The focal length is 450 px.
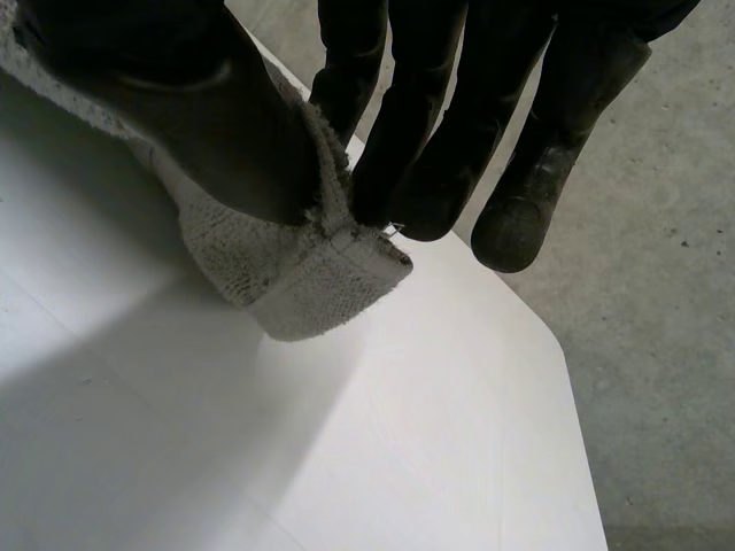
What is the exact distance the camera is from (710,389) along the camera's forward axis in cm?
65.6

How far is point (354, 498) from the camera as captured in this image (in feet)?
0.680

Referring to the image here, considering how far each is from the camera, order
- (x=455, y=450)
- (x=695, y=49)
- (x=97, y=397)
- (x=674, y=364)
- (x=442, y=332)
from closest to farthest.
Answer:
(x=97, y=397), (x=455, y=450), (x=442, y=332), (x=695, y=49), (x=674, y=364)

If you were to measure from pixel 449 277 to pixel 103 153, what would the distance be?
0.367m

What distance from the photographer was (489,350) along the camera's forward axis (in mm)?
447

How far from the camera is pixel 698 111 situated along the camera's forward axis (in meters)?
0.542

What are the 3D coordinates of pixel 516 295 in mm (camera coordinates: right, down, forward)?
(229, 36, 677)

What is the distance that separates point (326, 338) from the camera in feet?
0.899

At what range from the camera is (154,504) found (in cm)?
15.0

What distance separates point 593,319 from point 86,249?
66.7 cm

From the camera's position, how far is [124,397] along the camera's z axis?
16.6cm

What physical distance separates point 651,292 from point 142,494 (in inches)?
26.76

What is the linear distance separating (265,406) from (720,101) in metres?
0.628

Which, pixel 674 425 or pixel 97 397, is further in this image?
pixel 674 425

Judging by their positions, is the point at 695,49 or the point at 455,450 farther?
the point at 695,49

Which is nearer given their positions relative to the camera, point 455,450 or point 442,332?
point 455,450

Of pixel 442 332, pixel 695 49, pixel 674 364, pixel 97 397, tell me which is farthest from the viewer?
pixel 674 364

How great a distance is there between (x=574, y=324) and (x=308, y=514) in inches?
23.66

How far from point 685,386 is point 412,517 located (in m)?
0.632

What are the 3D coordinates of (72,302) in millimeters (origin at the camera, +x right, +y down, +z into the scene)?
(-113, 12, 174)

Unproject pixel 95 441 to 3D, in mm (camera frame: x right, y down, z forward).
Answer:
(-89, 57, 150)

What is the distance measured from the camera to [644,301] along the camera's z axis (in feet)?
2.093

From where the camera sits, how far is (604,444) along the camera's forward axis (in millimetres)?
739
